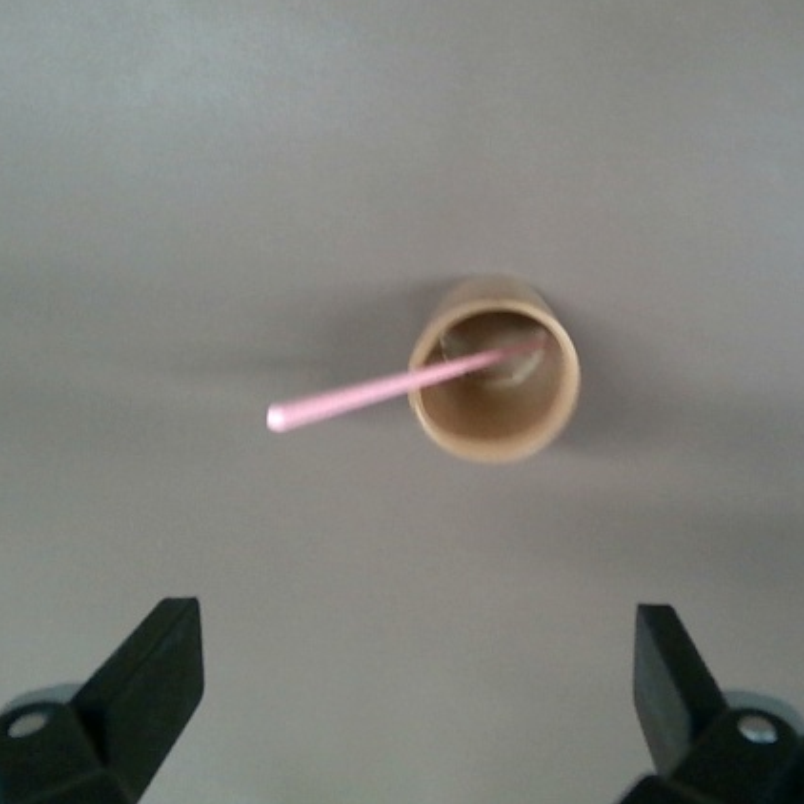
Query: fingertips to the pink chopstick under 20 cm?
Result: Yes
Query: Fingertips to the tan cup: how far? A rough figure will do.
Result: 25 cm
